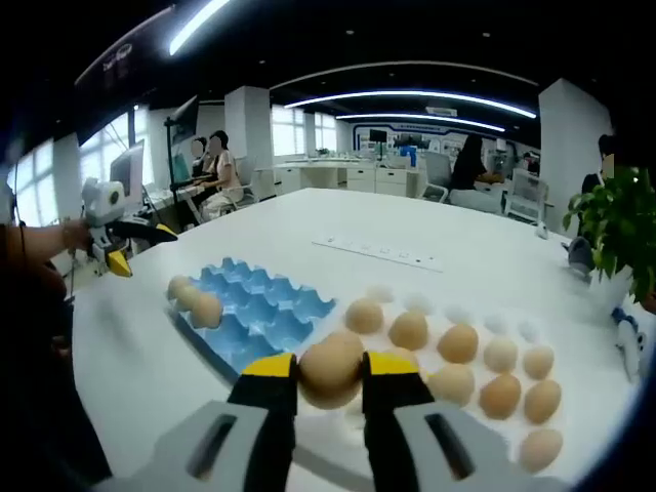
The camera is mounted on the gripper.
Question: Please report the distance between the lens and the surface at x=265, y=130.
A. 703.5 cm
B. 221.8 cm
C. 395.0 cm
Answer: C

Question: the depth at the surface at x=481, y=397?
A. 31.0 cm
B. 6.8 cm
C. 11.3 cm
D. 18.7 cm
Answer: C

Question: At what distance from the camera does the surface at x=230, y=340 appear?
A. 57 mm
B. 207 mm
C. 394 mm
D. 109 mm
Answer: B

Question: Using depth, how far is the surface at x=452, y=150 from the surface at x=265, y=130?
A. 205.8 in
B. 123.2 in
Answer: A

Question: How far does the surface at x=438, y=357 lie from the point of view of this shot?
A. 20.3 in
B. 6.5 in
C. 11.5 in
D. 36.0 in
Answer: B

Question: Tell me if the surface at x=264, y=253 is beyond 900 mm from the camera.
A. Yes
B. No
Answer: B

